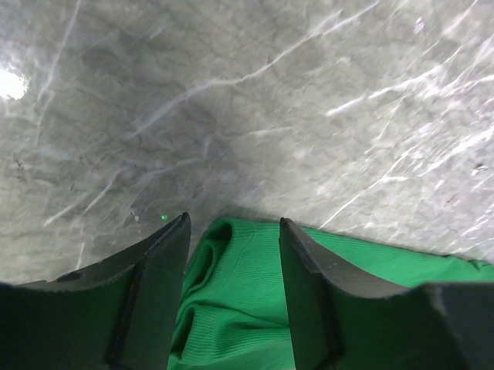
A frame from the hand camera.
1. Please say distance from gripper finger tip until the green cloth at (232, 320). (in m)
0.099
